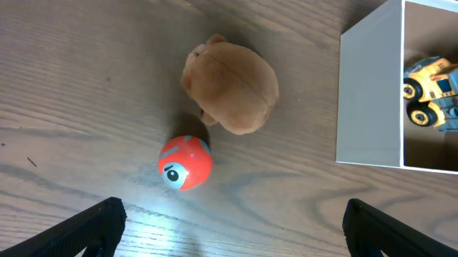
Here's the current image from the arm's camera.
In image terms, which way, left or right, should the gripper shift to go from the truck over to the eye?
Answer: Left.
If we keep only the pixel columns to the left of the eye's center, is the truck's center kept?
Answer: No.
